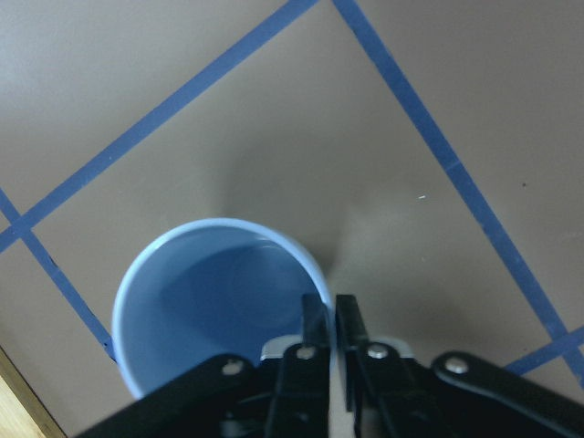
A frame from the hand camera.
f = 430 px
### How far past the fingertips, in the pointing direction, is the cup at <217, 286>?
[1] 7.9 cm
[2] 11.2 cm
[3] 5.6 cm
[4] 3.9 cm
[1]

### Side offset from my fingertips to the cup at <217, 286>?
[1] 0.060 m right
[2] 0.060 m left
[2]

